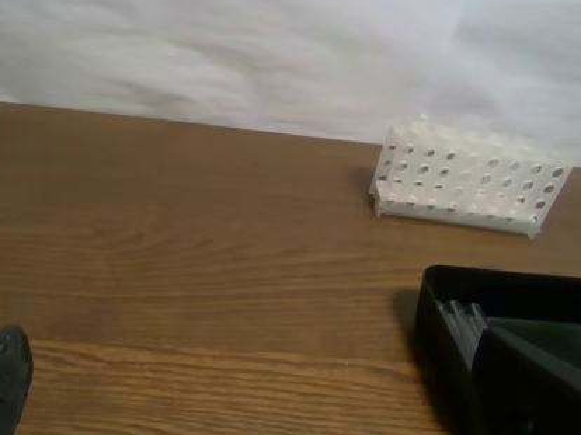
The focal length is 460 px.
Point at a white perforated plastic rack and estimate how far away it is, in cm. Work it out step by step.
Position in the image: (456, 177)
Edges: (464, 223), (477, 132)
Size in the image = √((477 - 464)² + (223 - 132)²) = 92 px
Real size ≈ 9.7 cm
Depth = focal length × real size / size in the image = 460 × 9.7 / 92 = 48.5 cm
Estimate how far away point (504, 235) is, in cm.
48.7
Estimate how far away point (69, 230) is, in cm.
39.4
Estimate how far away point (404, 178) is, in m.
0.47
